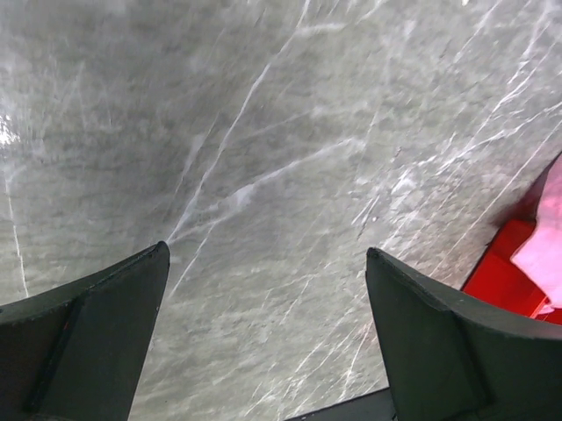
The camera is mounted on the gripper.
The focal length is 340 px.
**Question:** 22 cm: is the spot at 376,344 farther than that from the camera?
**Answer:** Yes.

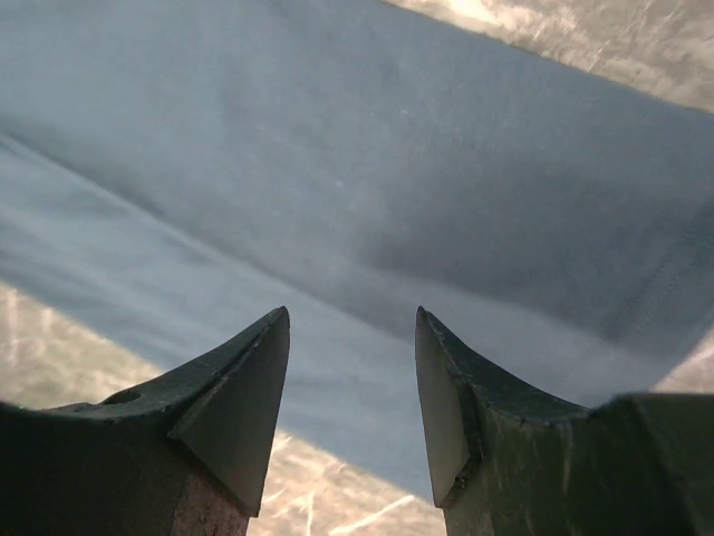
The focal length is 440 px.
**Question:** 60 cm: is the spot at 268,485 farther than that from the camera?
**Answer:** No.

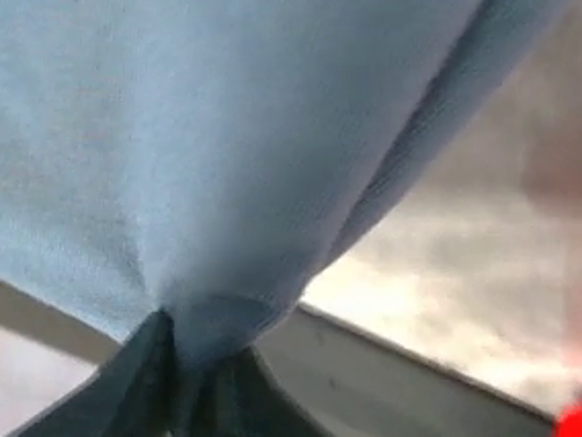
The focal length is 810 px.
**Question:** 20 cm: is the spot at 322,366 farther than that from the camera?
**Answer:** Yes.

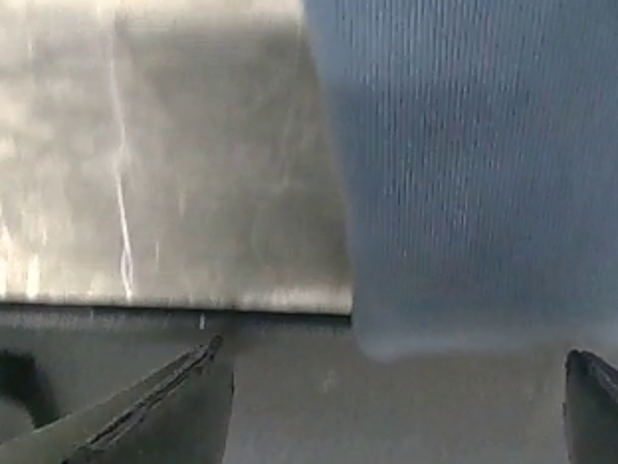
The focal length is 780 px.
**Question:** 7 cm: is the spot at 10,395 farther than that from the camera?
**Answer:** Yes.

